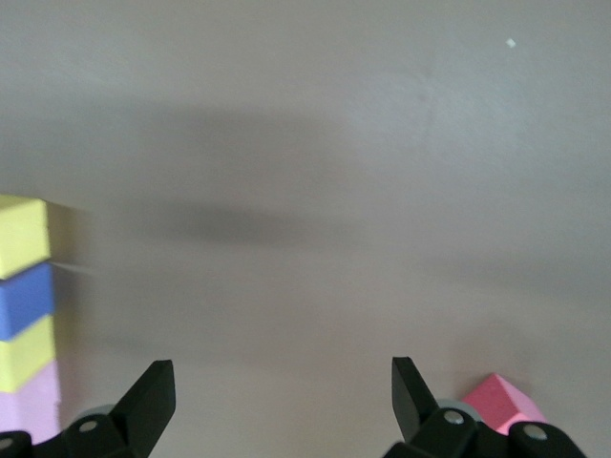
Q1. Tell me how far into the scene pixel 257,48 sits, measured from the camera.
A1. 12.8 in

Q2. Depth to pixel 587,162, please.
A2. 13.3 in

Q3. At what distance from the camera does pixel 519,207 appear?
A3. 13.9 in

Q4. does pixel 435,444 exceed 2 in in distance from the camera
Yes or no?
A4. yes

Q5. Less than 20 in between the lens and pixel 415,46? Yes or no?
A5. yes

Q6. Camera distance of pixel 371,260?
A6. 14.9 in

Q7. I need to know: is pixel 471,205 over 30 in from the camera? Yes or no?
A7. no

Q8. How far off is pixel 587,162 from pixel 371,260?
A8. 8.6 in

